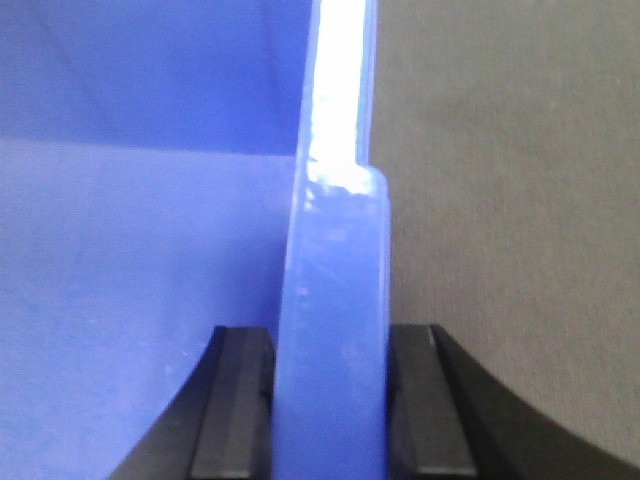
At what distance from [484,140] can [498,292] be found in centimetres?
11.2

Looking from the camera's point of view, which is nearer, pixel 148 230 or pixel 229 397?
pixel 229 397

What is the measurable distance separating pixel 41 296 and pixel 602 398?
322mm

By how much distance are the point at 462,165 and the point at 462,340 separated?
0.396ft

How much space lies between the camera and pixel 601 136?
348 mm

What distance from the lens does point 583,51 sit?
0.382 meters

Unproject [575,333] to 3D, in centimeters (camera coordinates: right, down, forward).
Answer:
(14.8, 6.3, 28.9)

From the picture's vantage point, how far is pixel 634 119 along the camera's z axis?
353 mm

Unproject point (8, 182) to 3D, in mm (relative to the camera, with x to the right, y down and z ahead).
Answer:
(-198, -27, 317)

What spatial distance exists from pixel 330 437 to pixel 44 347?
0.240 m

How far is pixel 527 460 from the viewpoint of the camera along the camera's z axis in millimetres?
68

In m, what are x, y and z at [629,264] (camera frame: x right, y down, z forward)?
(0.190, 0.025, 0.306)

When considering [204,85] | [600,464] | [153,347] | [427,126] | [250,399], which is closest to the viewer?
[600,464]

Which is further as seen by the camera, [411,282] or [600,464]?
[411,282]

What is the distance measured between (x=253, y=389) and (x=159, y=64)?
0.616 ft

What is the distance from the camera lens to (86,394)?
0.269 metres

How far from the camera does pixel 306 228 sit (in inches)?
4.37

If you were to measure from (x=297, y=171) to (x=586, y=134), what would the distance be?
0.305m

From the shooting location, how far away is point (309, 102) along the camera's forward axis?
125 mm

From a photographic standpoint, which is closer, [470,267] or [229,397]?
[229,397]

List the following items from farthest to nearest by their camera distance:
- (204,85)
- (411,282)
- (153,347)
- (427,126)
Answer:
(427,126) → (411,282) → (153,347) → (204,85)

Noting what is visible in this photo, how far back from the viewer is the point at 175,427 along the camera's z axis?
0.082 metres

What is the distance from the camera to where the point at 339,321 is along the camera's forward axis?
0.340 ft
